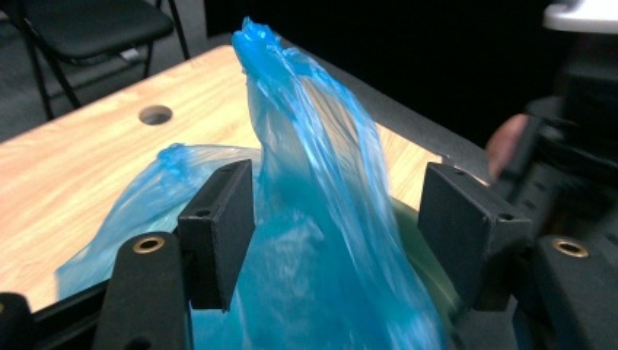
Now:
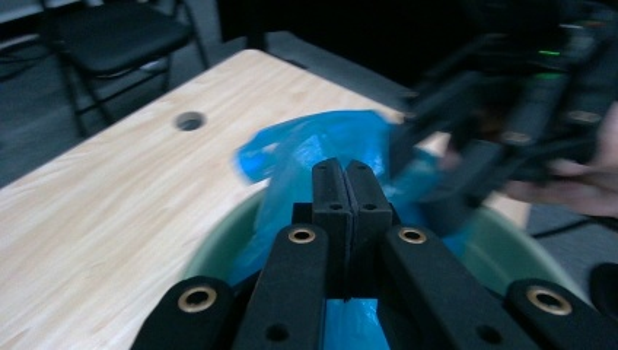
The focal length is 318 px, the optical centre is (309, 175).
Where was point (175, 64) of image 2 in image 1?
[156, 56]
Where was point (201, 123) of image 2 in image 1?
[169, 118]
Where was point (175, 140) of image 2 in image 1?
[138, 134]
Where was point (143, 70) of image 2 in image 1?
[121, 59]
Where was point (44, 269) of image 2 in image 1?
out of view
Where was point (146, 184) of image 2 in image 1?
[99, 179]
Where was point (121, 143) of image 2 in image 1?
[77, 133]
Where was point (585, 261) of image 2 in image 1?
hidden
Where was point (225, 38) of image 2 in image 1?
[209, 33]
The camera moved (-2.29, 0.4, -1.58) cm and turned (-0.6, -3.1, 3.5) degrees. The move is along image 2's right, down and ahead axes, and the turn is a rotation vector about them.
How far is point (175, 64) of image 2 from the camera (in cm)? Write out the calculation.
Same point in image 1: (156, 56)
Lens distortion: small
Without the rotation = (156, 56) rotated by (0.6, 3.1, -3.5) degrees = (169, 64)
Parallax in x = 169 - 175 = -6 px, too small to triangulate
Depth ≈ 162.3 cm
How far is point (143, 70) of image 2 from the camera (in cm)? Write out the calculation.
Same point in image 1: (121, 59)
Lens distortion: small
Without the rotation = (121, 59) rotated by (0.6, 3.1, -3.5) degrees = (136, 70)
Parallax in x = 136 - 143 = -7 px, too small to triangulate
Depth ≈ 156.7 cm
